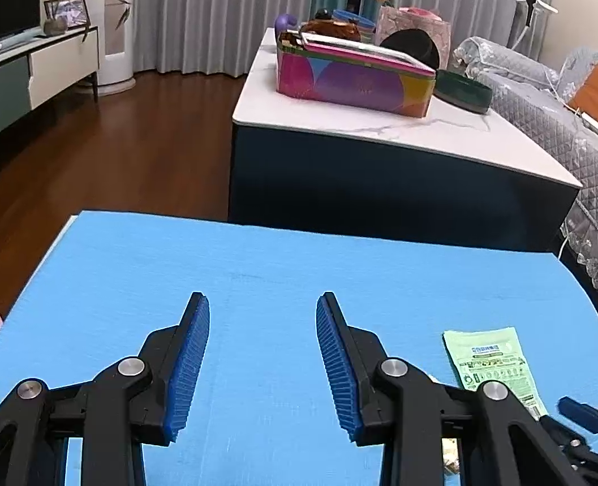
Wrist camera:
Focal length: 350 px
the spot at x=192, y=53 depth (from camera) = 189.8cm
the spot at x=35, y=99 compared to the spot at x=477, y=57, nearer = the spot at x=35, y=99
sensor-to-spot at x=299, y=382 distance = 25.9cm
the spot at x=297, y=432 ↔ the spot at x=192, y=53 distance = 223.9cm
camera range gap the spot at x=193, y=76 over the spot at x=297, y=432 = 172.1cm
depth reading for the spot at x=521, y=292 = 38.0cm
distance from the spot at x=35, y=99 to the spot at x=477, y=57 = 209.1cm
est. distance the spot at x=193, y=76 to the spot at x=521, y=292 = 214.3cm
